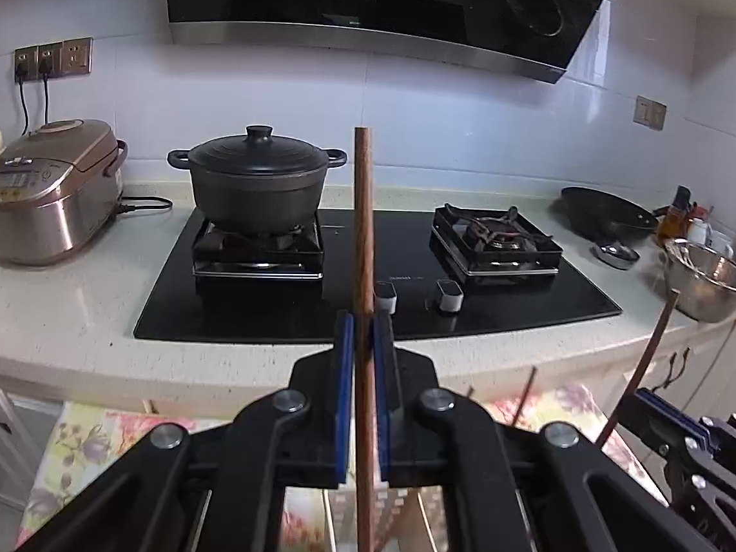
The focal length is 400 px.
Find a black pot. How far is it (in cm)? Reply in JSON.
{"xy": [256, 184], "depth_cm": 55.0}
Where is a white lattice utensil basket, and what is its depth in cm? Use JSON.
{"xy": [410, 516], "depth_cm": 27.0}
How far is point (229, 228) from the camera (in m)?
0.606
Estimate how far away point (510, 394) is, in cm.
53.6
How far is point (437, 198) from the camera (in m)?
1.011
